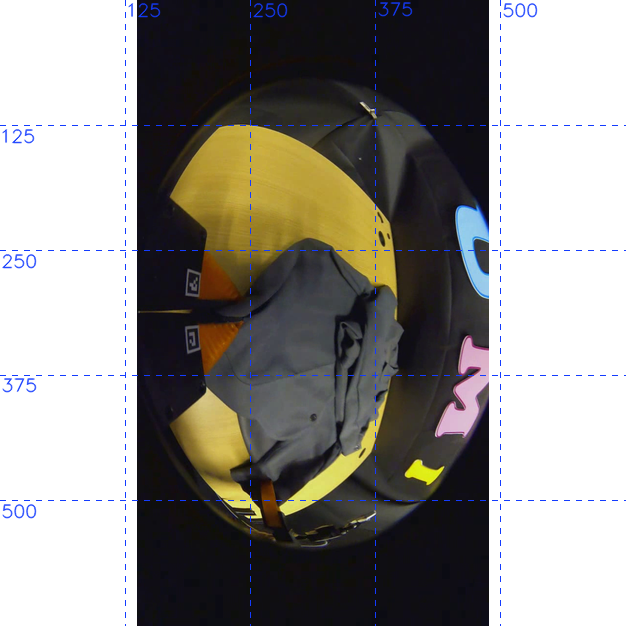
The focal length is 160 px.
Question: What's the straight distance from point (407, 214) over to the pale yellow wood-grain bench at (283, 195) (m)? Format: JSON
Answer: {"value_m": 0.540}

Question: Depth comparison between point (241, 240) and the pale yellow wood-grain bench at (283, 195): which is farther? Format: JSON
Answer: {"value": "pale yellow wood-grain bench at (283, 195)"}

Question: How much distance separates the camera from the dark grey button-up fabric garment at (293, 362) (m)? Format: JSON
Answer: {"value_m": 0.204}

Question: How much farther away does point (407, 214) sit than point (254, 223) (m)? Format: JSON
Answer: {"value_m": 0.225}

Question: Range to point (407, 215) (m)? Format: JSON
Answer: {"value_m": 0.391}

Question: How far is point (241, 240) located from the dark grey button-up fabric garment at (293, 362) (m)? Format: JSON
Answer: {"value_m": 0.173}

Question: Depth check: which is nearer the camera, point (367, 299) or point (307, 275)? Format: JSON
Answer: {"value": "point (307, 275)"}

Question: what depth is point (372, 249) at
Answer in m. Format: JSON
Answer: {"value_m": 0.376}

